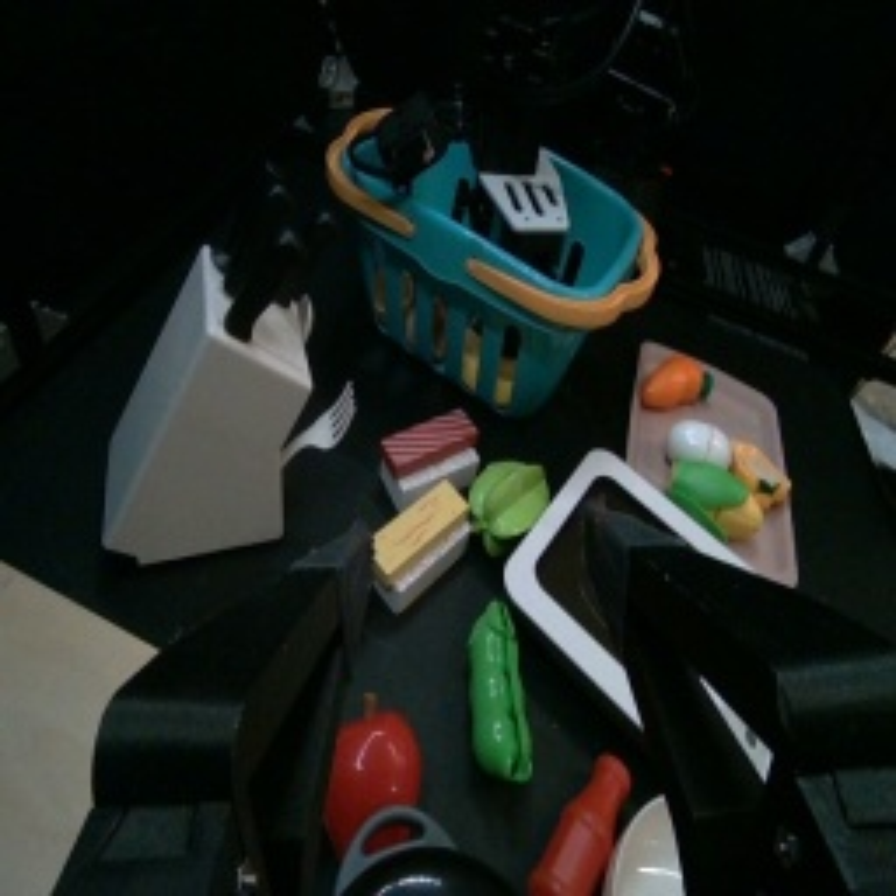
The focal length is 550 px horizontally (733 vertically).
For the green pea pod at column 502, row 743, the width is 2.5 centimeters.
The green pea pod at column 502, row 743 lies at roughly 26.6 centimeters from the camera.
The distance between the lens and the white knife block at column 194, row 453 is 28.3 centimeters.
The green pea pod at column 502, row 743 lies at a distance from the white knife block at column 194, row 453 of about 19.1 centimeters.
